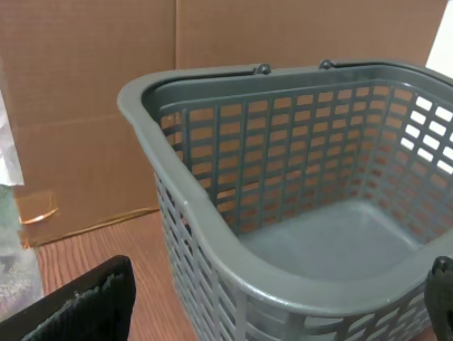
### How much must you move, and which ways, to put your fingers on the cardboard box near <103, 15>?
Left by 197 mm / up by 28 mm / forward by 356 mm.

